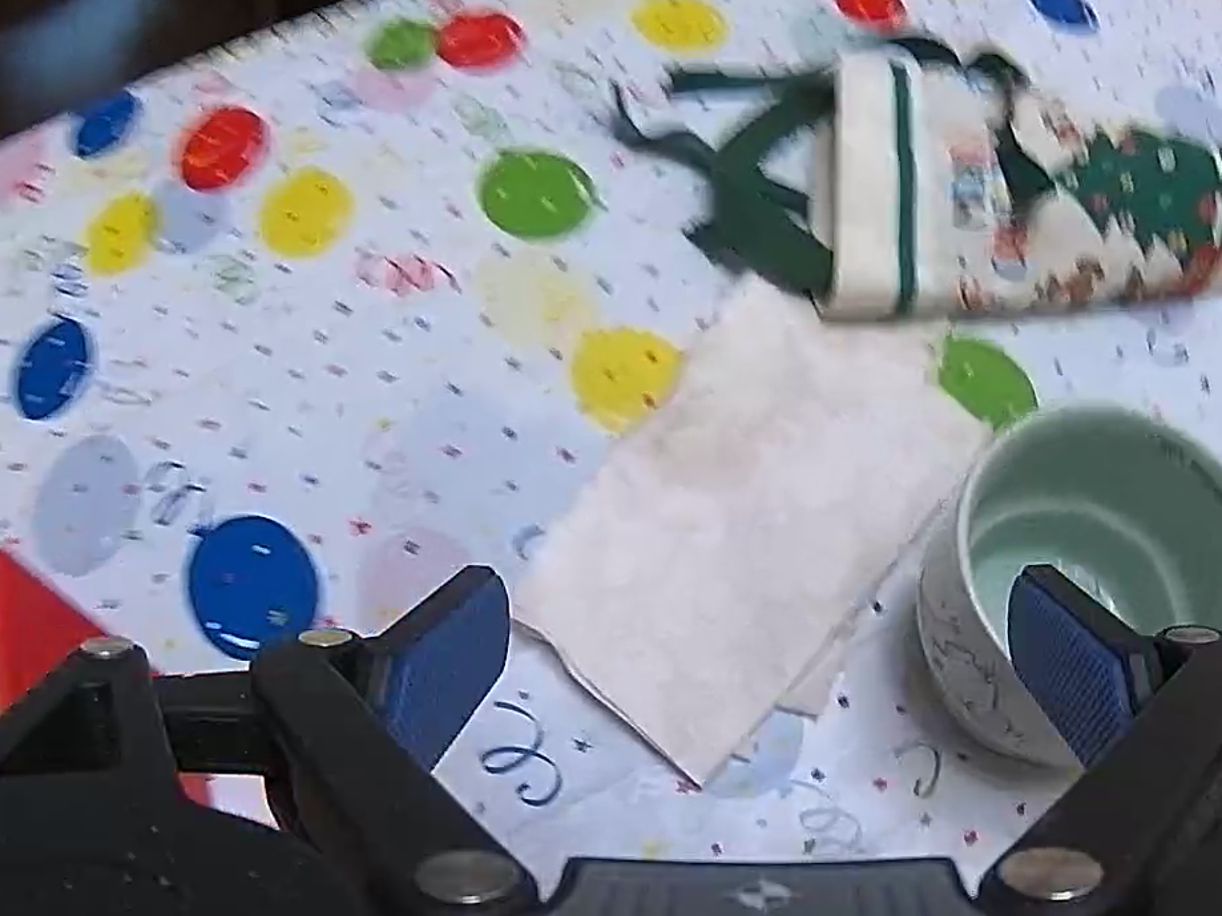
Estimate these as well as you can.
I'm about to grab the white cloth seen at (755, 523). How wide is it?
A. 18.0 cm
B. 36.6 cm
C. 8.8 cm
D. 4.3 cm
C
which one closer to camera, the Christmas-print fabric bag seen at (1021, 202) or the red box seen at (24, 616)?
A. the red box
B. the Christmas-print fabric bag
A
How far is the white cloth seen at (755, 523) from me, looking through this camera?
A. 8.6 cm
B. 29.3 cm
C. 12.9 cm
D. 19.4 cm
B
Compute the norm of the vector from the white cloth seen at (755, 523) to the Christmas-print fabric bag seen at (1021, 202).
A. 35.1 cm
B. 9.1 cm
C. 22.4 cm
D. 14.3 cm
D
